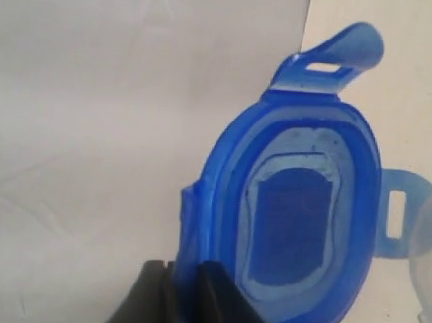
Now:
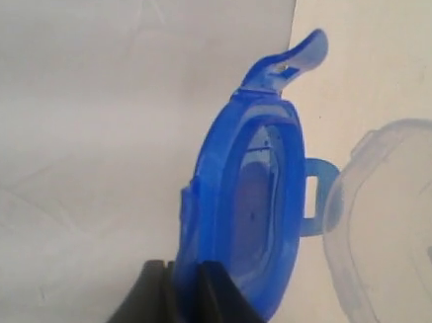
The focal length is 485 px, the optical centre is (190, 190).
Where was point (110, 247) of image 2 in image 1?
[101, 256]
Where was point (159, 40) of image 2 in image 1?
[166, 35]
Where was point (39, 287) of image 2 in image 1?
[20, 297]
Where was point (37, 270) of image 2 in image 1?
[19, 278]
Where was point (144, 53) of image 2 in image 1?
[150, 49]
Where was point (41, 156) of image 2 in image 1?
[31, 153]
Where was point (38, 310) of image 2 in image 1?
[17, 322]
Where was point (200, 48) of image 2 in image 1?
[208, 48]
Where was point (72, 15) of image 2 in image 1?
[75, 2]
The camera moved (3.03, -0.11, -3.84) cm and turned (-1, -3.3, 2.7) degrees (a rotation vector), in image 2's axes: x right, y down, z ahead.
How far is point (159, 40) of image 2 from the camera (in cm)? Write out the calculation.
In image 1: (166, 35)
Lens distortion: small
Corrected for the turn = (166, 35) rotated by (1, 3.3, -2.7) degrees = (186, 27)
Disparity in x = 186 - 159 = 27 px
Pixels from centre = 186 - 190 = -4 px
Depth = (focal length * move right - pixels from centre * move ahead) / disparity = (485 * 3.03 - (-4) * (-3.84)) / 27 = (1469.55 - 15.36) / 27 = 1454.19 / 27 = 53.9 cm
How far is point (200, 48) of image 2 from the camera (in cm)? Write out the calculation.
In image 1: (208, 48)
Lens distortion: small
Corrected for the turn = (208, 48) rotated by (1, 3.3, -2.7) degrees = (229, 37)
Disparity in x = 229 - 200 = 29 px
Pixels from centre = 229 - 190 = 39 px
Depth = (focal length * move right - pixels from centre * move ahead) / disparity = (485 * 3.03 - 39 * (-3.84)) / 29 = (1469.55 - (-149.76)) / 29 = 1619.31 / 29 = 55.8 cm
